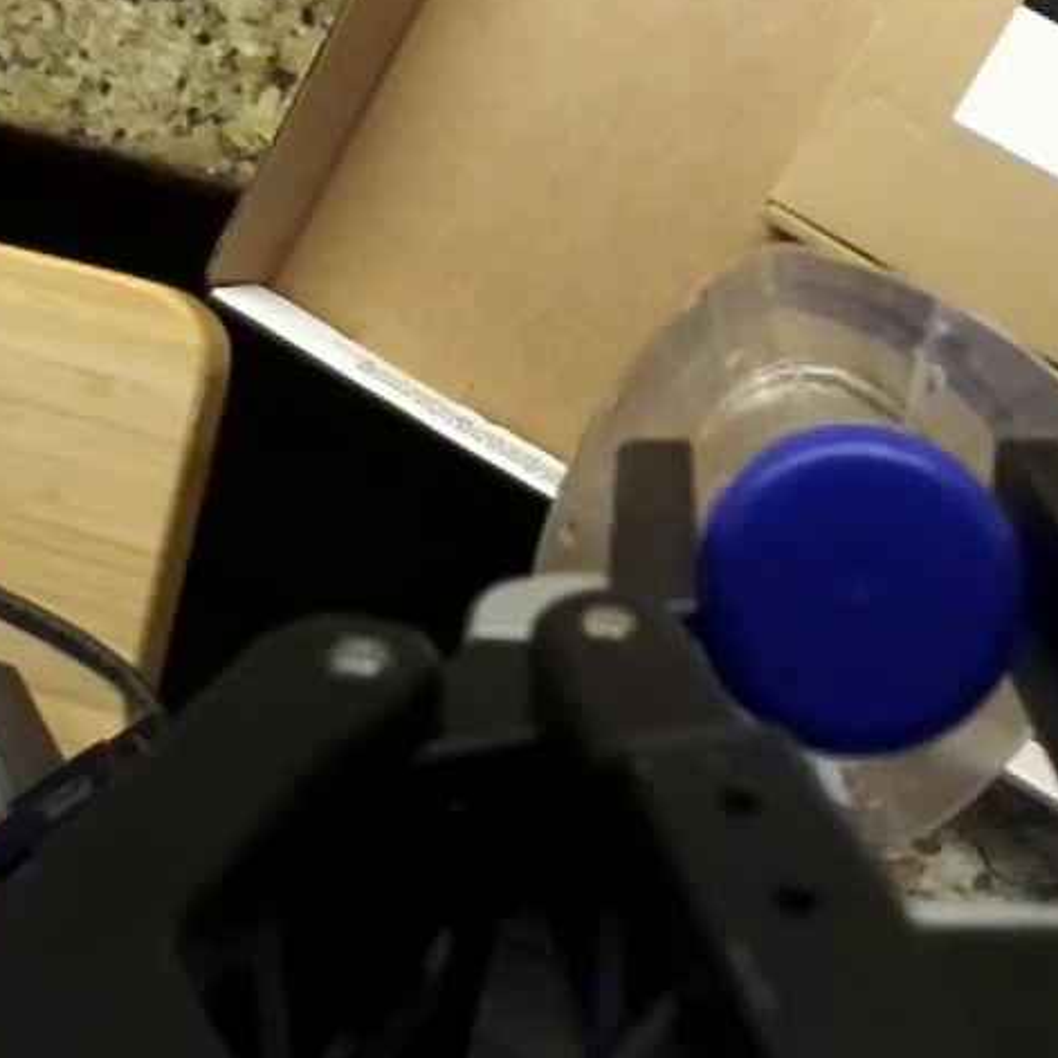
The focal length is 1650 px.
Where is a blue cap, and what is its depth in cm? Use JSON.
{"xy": [861, 562], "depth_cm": 14.5}
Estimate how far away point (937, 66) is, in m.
0.490
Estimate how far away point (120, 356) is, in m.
0.468
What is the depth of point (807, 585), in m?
0.145
